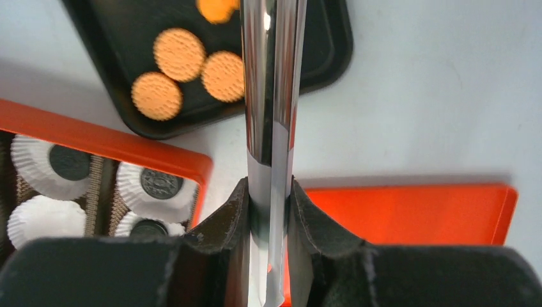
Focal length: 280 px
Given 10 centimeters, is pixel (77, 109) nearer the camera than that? No
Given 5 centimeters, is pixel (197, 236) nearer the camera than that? No
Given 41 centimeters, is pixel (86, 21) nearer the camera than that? Yes
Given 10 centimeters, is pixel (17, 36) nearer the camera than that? No
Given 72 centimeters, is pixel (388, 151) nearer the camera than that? Yes
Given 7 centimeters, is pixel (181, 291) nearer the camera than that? Yes
